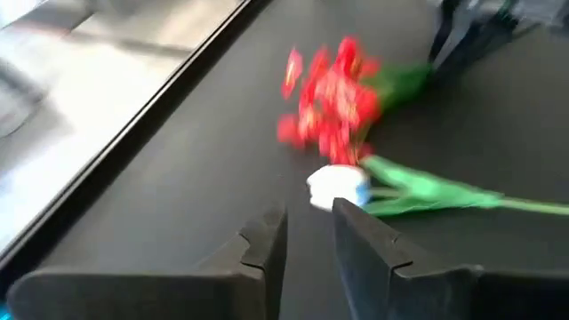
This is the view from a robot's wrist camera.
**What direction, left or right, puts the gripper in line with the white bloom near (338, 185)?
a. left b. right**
b

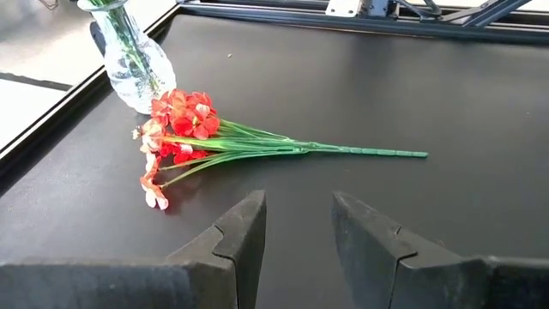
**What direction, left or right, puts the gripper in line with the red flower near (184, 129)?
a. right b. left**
b

